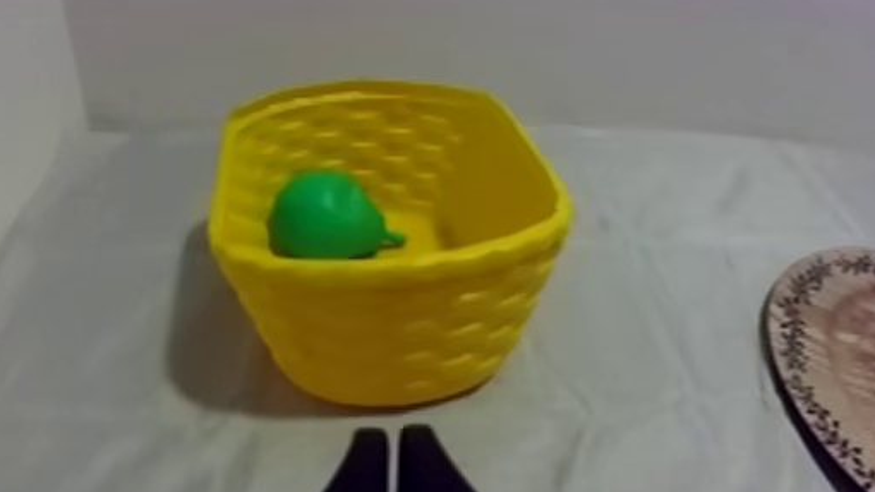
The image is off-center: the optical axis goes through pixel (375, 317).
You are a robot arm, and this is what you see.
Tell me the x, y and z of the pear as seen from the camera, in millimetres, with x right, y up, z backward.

[-29, 63, -414]

